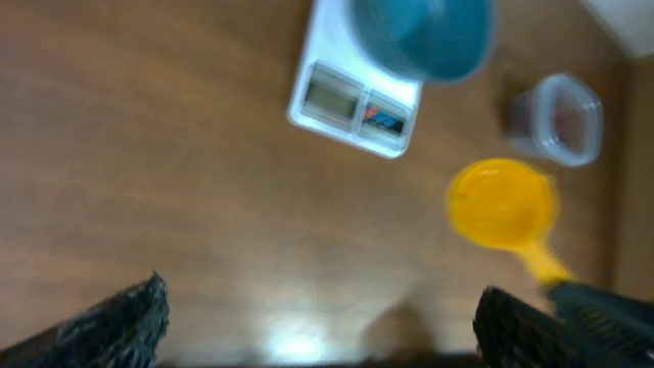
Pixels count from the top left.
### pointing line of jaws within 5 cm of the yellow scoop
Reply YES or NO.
NO.

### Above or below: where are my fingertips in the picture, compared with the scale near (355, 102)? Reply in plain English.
The fingertips appear below the scale near (355, 102) in the picture.

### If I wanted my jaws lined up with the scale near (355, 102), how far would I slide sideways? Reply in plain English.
Estimate: 3.0 cm to the right.

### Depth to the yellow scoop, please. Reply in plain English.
Somewhere near 23.8 cm.

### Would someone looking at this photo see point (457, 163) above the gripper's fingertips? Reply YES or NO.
YES.

